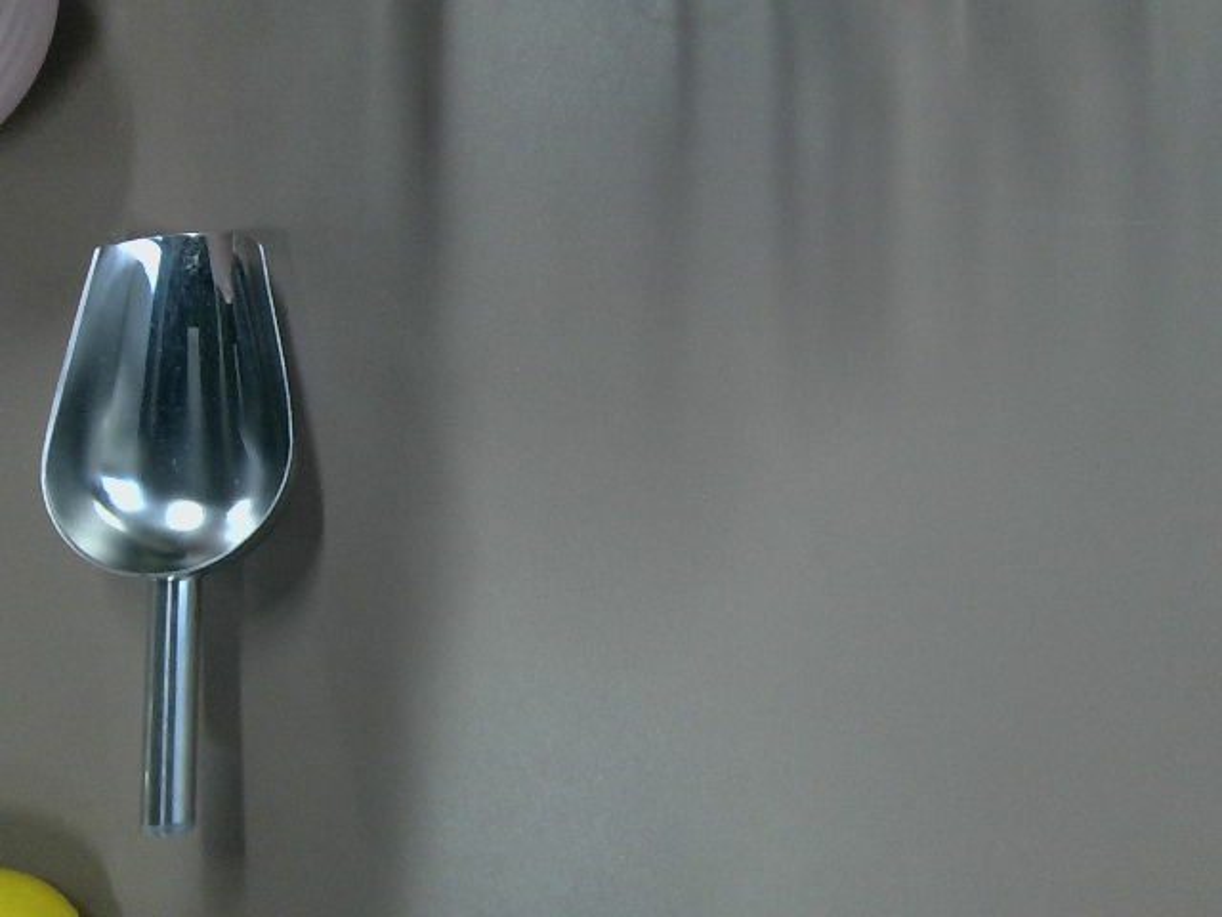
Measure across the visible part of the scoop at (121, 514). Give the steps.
Real size: about 7.9 cm
Endpoints: (45, 495), (247, 546)
Size in pixels = sqrt((247 - 45)^2 + (546 - 495)^2) = 208 px
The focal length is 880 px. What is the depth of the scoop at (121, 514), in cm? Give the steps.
Depth = focal length * real size / size in pixels = 880 * 7.9 / 208 = 33.4 cm
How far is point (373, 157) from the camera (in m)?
0.385
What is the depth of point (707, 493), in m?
0.387
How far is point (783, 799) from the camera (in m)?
0.386
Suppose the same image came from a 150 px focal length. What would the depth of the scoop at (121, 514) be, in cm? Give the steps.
Depth = focal length * real size / size in pixels = 150 * 7.9 / 208 = 5.7 cm
